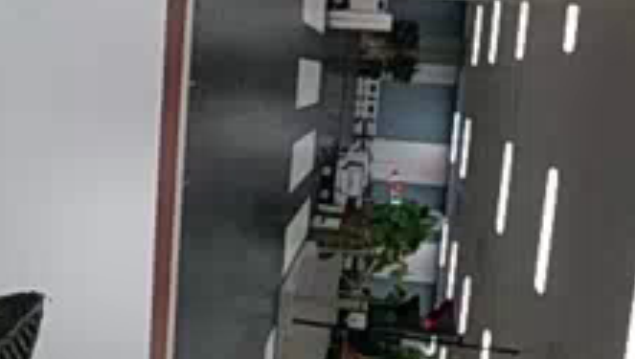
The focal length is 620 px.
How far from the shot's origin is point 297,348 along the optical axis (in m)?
8.22

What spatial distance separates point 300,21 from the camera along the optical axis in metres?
6.48

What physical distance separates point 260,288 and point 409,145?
7695mm

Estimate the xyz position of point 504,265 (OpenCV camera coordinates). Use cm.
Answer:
(240.7, 110.3, 826.5)

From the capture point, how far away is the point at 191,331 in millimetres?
3781

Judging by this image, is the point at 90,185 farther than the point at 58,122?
Yes

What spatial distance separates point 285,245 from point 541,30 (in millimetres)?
3881

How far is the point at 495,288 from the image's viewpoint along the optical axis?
861.2 centimetres

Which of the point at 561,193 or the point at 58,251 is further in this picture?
the point at 561,193

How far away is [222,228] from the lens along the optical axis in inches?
166.03

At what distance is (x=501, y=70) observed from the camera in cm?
944.7

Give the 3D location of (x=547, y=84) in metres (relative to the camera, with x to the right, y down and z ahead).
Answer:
(2.489, -1.039, 6.795)

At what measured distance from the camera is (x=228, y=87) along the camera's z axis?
401.0 centimetres

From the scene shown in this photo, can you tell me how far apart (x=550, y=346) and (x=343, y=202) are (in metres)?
4.28

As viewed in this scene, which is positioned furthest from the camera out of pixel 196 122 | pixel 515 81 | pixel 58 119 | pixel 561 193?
pixel 515 81

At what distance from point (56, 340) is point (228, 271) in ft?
13.67

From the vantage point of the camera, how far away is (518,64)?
8376 millimetres

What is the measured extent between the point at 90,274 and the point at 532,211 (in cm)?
707.3

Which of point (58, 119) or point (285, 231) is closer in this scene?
point (58, 119)

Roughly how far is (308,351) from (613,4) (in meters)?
7.89

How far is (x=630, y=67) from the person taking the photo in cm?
453.5

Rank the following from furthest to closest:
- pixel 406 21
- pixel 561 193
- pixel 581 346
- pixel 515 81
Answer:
pixel 406 21, pixel 515 81, pixel 561 193, pixel 581 346

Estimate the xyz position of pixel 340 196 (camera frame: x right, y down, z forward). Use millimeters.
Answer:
(339, 251, 9679)
